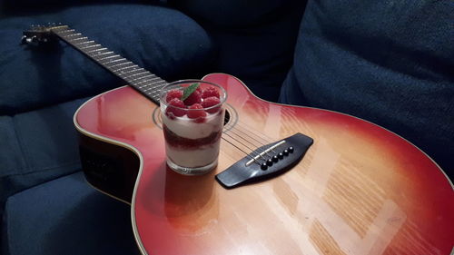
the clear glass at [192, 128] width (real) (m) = 0.086
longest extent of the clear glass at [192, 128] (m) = 0.137
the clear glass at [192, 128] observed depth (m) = 0.616
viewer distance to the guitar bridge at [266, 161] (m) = 0.660
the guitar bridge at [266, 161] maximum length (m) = 0.156
